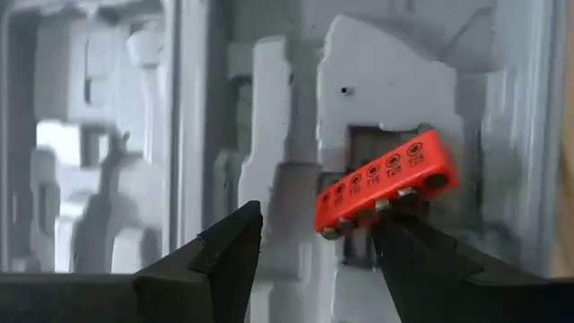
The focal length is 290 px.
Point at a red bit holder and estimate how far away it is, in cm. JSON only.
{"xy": [415, 170], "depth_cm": 8.2}
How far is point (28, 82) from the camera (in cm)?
16.4
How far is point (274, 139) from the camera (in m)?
0.116
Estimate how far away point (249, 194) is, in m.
0.119
